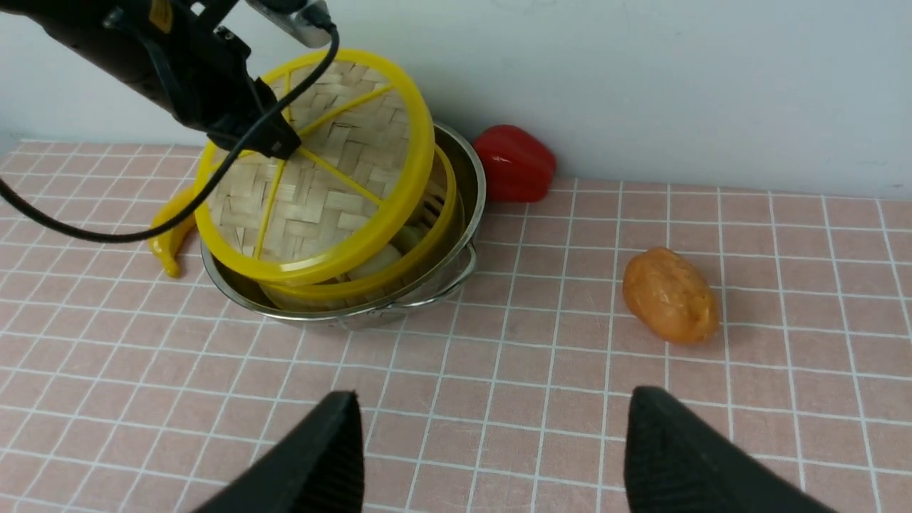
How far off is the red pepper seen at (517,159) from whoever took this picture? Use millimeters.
Approximately 654 millimeters.
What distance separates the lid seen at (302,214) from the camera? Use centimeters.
About 52.5 centimeters.
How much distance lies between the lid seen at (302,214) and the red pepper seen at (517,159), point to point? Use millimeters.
Approximately 235 millimeters.
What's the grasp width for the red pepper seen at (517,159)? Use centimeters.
Just about 7.4 centimeters.
